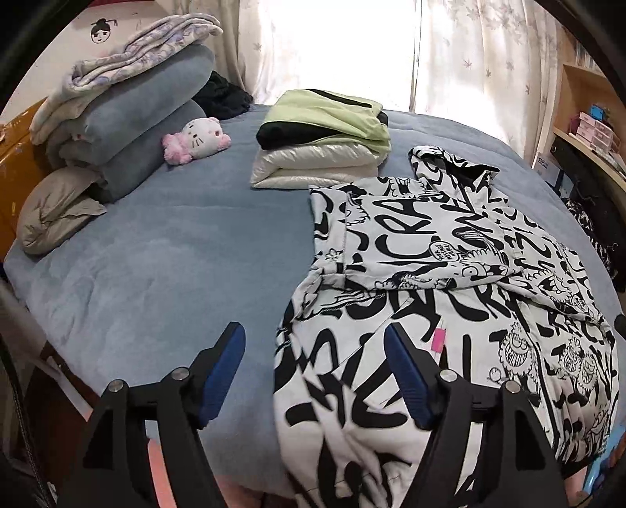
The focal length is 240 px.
Give me the range from the camera to the bed located at (x=176, y=254). In cm, please. Number only. 35.6
Distance between the surface at (x=313, y=210) and the bed located at (x=176, y=254) please
In cm, please. Number only. 24.5
Tell which is farther away: the surface at (x=313, y=210) or the surface at (x=137, y=356). surface at (x=313, y=210)
At what distance from the camera does the surface at (x=503, y=363) appear? In cm, please. Number only. 19.6
is the surface at (x=174, y=173) further away than 30 cm from cam
Return a boolean. True
What's the distance from my viewpoint to the surface at (x=358, y=286)? In cm, please. Number only. 30.4
Between the surface at (x=174, y=173) and the surface at (x=358, y=286), what's the distance? In cm, please. Number only. 64.1
If you measured from the camera, would the surface at (x=366, y=154) or the surface at (x=392, y=153) be closer? surface at (x=366, y=154)
